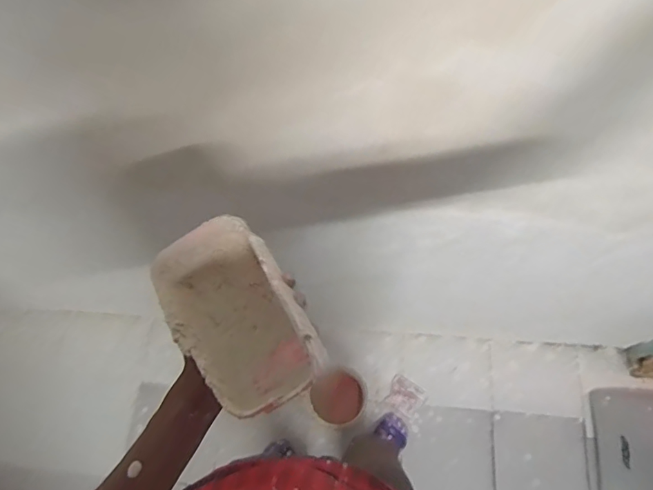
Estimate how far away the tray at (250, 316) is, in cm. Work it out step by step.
Edges: (184, 235), (285, 403)
Real size ≈ 19.5 cm
Size in pixels = √((285 - 184)² + (403 - 235)²) = 196 px
Focal length ≈ 480 px
Distance from the camera = focal length · real size / size in pixels = 480 · 19.5 / 196 = 47.8 cm
